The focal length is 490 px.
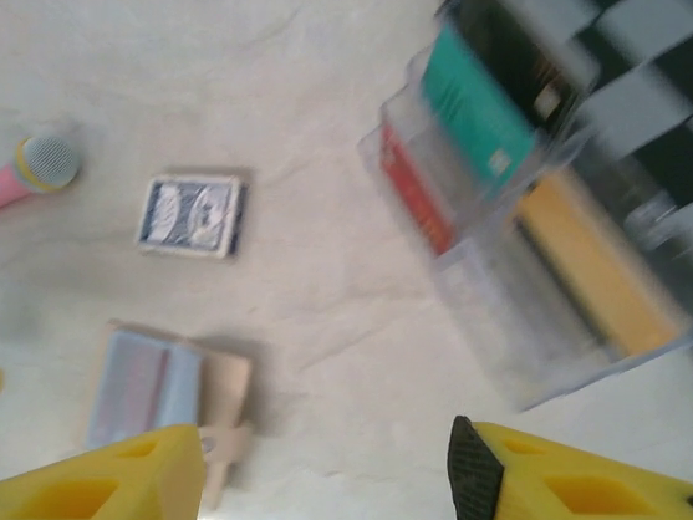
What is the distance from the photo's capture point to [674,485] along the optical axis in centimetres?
6.8

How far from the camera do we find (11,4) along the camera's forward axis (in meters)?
0.549

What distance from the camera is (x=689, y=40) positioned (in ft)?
0.902

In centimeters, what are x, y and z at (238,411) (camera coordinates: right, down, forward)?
(-7.6, 10.6, 33.9)

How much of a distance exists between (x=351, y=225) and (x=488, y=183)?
112mm

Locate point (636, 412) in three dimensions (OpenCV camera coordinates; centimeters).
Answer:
(16.3, 8.6, 28.1)

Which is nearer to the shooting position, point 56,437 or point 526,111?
point 526,111

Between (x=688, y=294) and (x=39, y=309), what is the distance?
489 mm

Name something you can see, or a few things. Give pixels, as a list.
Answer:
- blurred clear rack [513, 213]

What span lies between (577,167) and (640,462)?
0.168 m

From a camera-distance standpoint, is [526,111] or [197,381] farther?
[197,381]

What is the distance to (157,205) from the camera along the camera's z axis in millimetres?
395

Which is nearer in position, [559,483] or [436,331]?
[559,483]

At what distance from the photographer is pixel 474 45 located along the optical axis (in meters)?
0.257

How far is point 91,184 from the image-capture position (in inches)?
17.67

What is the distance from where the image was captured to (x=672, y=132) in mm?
268

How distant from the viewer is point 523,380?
29.8 cm

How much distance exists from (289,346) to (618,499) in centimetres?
29.9
